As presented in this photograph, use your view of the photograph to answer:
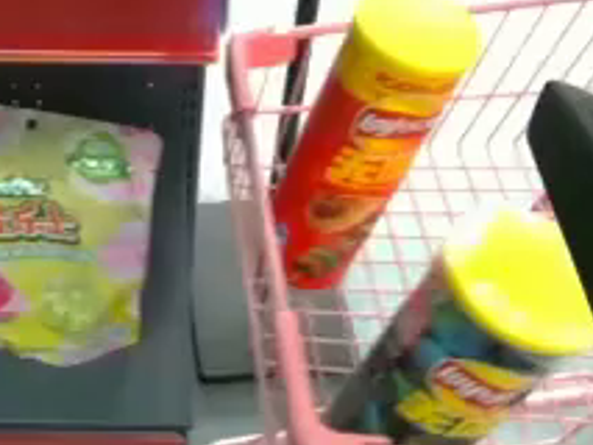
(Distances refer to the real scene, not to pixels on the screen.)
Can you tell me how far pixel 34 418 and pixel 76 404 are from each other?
1.26 inches

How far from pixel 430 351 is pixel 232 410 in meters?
0.82

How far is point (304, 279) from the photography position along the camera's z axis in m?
0.64

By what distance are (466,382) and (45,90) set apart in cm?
39.3

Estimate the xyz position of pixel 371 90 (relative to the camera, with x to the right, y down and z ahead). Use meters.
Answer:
(0.038, -0.071, 0.507)

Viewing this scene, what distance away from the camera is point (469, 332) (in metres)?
0.41

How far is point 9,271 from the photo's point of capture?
62.5cm

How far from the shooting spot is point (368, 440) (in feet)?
1.50

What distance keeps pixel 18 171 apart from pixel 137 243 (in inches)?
3.70

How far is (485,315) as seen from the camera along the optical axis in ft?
1.30

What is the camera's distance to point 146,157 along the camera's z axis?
57.9cm

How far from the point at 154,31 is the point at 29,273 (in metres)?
0.33

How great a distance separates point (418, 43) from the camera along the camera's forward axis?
498mm

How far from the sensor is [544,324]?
39.5 cm

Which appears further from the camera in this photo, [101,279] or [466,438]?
[101,279]

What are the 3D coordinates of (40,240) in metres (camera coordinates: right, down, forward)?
(-0.173, 0.013, 0.608)

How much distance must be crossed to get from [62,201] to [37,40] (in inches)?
10.28

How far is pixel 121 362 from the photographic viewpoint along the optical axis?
69.2 centimetres

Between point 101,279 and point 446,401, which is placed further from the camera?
point 101,279

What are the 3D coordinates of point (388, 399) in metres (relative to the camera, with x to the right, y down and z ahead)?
(0.041, 0.083, 0.464)
